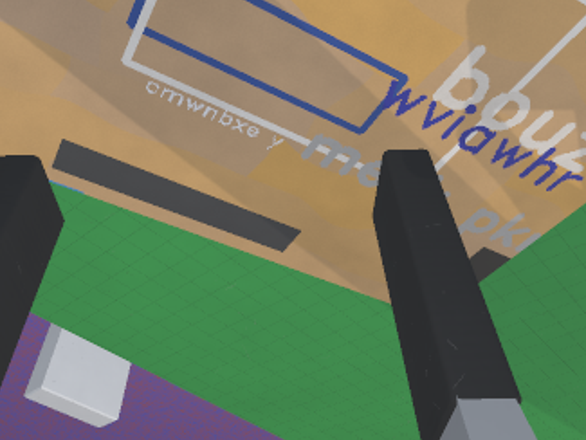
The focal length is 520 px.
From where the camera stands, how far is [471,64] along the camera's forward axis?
199 mm

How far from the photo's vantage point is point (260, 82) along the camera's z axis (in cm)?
20.2

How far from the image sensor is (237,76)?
0.655ft

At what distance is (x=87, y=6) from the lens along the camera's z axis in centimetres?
17.6

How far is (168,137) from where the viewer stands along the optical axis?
0.221 m

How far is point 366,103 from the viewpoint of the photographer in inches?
8.31

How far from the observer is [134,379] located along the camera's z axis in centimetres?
219.0
